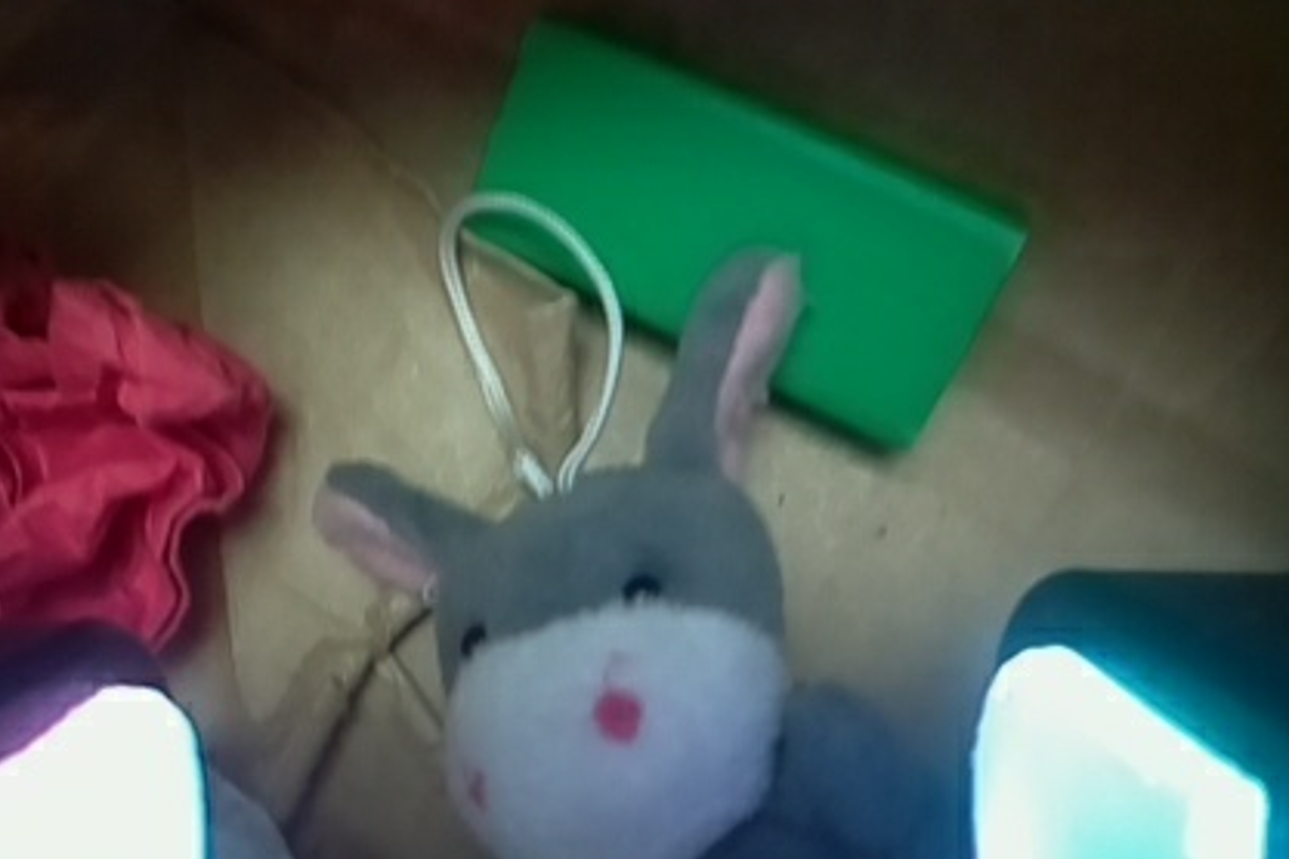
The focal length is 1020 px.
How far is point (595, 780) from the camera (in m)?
0.08
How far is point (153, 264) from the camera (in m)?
0.14
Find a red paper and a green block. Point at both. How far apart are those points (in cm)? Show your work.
Red paper: at (13, 443), depth ~ 11.6 cm
Green block: at (681, 174), depth ~ 11.5 cm
Gap in the image plane ~ 8.3 cm
Depth gap = 11.6 - 11.5 = 0.1 cm
Straight-line distance = sqrt(gap in the image plane**2 + depth gap**2) = sqrt(8.3**2 + 0.1**2) = 8.3 cm
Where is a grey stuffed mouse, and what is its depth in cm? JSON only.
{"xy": [706, 829], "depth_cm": 8.6}
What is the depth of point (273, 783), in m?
0.13
